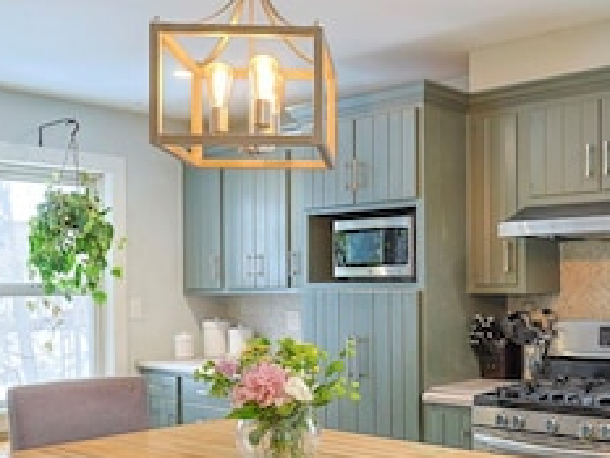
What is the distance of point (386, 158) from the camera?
380 cm

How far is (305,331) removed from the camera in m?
4.22

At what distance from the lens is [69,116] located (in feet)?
17.1

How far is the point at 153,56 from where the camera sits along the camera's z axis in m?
1.94

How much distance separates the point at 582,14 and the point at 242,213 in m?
2.62

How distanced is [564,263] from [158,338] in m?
2.94

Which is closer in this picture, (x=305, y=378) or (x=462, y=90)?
(x=305, y=378)

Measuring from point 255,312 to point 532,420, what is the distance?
9.36 ft

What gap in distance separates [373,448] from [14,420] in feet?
4.18

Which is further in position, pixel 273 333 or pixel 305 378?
pixel 273 333

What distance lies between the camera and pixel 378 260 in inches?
149

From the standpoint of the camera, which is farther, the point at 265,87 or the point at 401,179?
the point at 401,179

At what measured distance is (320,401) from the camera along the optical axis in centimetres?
206

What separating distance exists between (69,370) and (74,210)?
3.49 feet

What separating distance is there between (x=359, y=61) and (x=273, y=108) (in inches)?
89.6

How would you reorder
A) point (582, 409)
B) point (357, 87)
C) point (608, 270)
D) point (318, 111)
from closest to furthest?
1. point (318, 111)
2. point (582, 409)
3. point (608, 270)
4. point (357, 87)

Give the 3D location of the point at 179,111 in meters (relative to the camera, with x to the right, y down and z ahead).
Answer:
(-0.75, -0.75, 5.38)

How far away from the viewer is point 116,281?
5.30 metres

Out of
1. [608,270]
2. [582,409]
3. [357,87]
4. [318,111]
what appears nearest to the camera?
[318,111]

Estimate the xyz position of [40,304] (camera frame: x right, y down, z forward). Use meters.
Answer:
(-1.50, 0.47, 5.11)

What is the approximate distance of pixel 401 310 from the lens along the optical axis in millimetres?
3640

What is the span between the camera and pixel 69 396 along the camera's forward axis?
3002mm

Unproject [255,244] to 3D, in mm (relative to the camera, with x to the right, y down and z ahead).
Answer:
(-271, 107, 5033)
